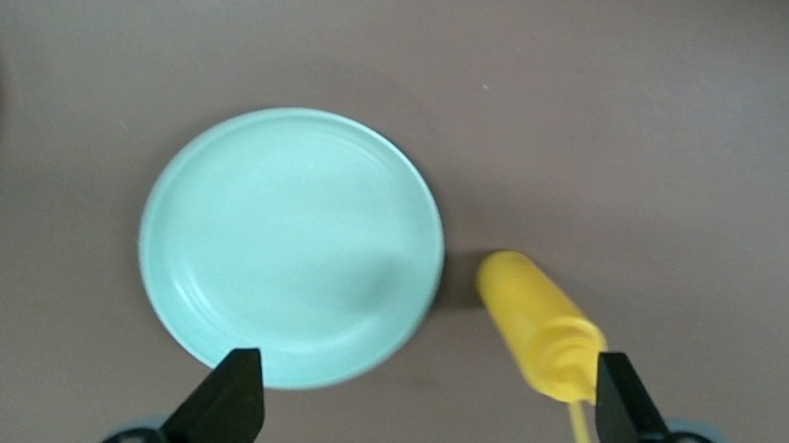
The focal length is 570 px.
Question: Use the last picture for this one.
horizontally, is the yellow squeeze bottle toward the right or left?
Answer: right

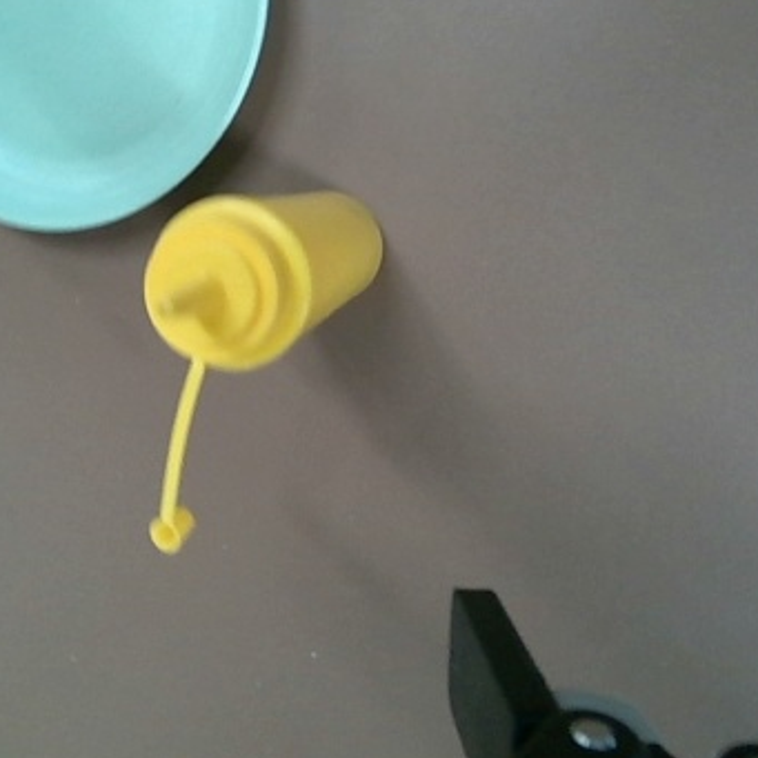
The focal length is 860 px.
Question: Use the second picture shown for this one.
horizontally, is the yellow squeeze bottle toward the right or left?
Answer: left

